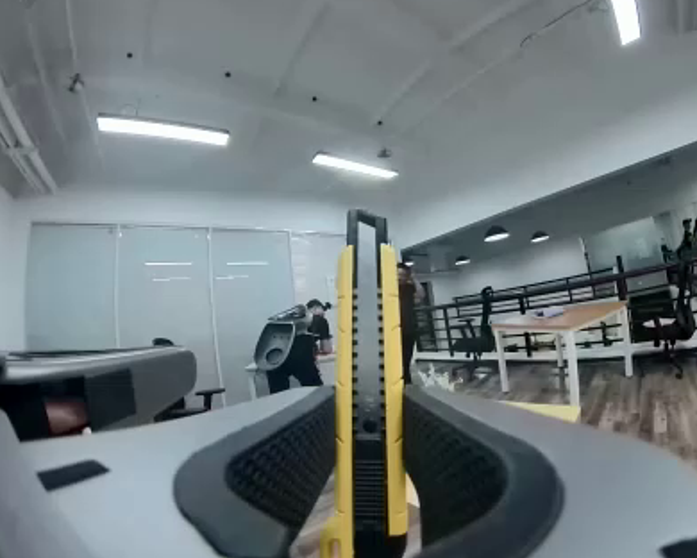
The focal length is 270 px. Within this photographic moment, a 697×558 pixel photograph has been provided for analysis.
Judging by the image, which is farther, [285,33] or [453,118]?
[453,118]

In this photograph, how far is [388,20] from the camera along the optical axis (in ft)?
6.192

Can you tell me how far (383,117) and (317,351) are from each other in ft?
9.970

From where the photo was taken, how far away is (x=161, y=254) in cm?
276.3

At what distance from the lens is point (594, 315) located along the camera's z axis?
67.05 inches

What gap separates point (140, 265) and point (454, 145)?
14.684ft

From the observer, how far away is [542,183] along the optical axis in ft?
8.896

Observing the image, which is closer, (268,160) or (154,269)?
(154,269)

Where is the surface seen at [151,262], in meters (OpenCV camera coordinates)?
(-2.209, -0.157, 2.688)

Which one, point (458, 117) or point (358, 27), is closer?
point (358, 27)

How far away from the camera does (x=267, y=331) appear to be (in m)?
2.125

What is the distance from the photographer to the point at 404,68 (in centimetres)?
248.1

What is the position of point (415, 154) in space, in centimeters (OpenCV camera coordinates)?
(104.9, -196.2, 393.0)

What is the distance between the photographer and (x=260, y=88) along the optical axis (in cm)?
252.7

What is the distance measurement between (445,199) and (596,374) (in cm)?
308.1

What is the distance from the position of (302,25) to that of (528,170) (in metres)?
3.036

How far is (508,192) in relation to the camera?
3106mm

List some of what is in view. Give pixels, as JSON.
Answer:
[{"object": "knife", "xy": [365, 322]}]
